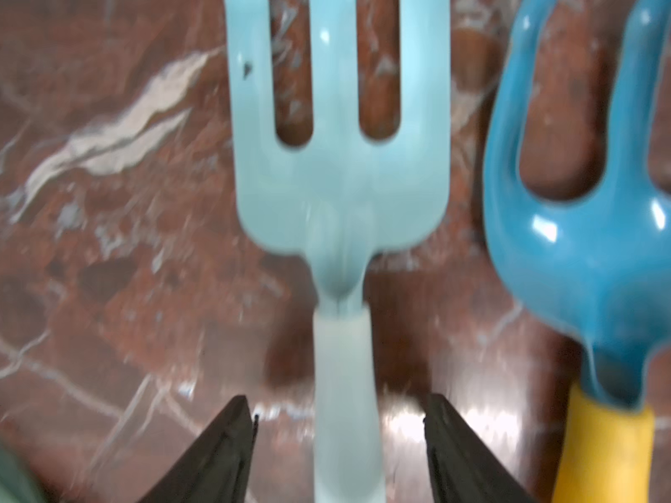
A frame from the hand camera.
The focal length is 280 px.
Q: What's the depth of pixel (464, 193) in this frame?
A: Roughly 8.7 cm.
Q: What's the depth of pixel (318, 33) in this frame?
A: Roughly 8.2 cm.
Q: What's the depth of pixel (131, 379) in this frame?
A: Roughly 11.5 cm.
Q: What's the depth of pixel (567, 186) in this frame?
A: Roughly 8.2 cm.
